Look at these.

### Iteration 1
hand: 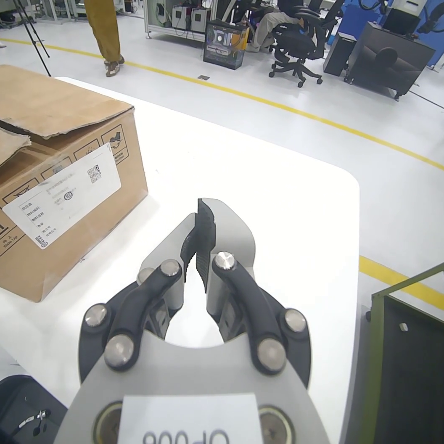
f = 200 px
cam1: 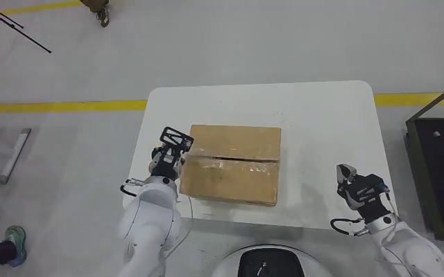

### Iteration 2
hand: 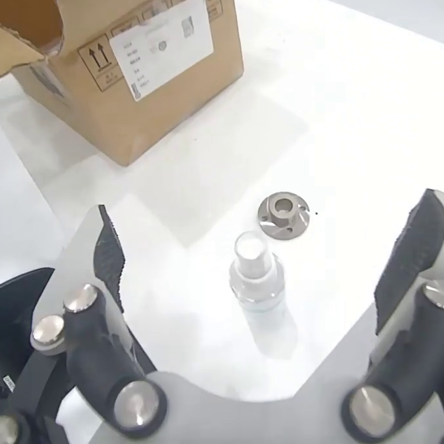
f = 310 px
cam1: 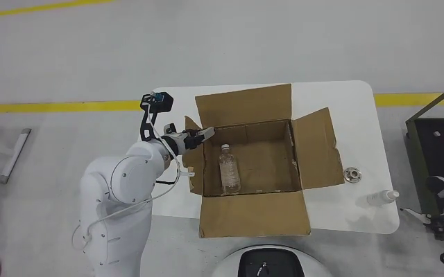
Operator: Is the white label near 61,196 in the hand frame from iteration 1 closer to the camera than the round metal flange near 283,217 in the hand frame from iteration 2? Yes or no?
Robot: Yes.
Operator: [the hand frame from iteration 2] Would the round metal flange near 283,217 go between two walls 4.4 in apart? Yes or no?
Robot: Yes.
